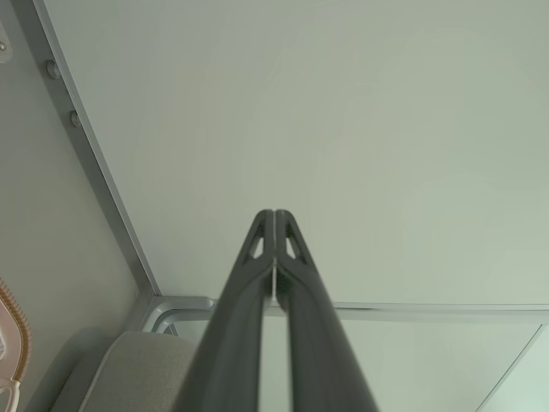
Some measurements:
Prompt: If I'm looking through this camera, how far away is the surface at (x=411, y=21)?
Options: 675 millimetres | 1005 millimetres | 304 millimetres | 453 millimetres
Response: 453 millimetres

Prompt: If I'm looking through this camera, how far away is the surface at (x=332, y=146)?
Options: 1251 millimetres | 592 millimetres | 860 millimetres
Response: 592 millimetres

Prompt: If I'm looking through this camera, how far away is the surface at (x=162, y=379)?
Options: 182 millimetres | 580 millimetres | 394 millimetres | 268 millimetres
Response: 580 millimetres

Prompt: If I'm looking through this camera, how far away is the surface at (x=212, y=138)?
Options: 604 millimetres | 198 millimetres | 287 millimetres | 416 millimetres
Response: 604 millimetres

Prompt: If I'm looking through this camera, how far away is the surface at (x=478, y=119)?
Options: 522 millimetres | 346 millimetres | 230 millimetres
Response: 522 millimetres

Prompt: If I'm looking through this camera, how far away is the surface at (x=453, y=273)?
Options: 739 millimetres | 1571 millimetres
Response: 739 millimetres

